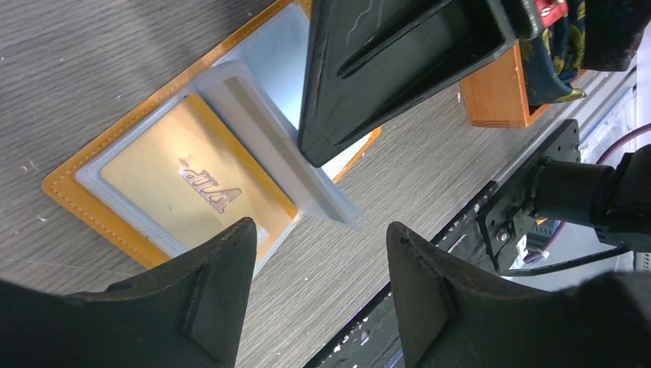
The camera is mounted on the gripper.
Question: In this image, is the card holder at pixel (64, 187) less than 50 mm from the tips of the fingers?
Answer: no

